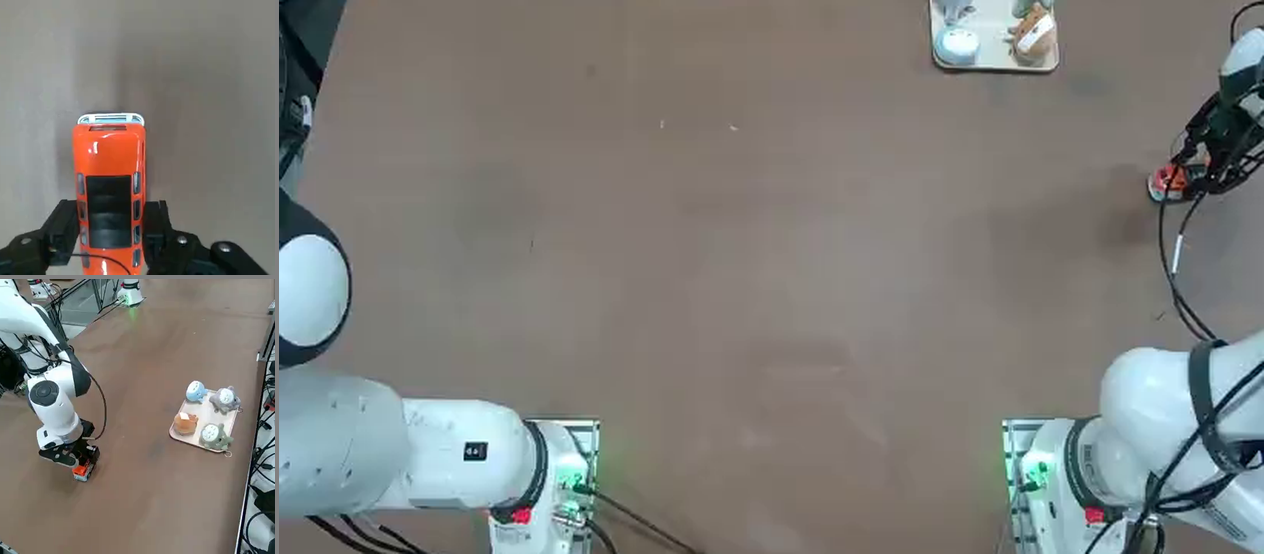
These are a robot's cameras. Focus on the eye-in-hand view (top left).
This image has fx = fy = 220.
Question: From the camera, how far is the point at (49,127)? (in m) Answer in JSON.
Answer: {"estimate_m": 0.177}

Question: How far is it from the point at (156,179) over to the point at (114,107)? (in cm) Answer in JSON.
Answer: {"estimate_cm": 7.3}

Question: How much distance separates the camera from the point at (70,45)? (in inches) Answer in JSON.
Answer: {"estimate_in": 6.6}

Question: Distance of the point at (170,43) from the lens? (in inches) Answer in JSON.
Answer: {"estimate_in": 6.9}

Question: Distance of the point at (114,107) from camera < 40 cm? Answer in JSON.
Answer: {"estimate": true}

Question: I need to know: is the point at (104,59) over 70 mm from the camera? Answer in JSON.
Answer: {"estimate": true}

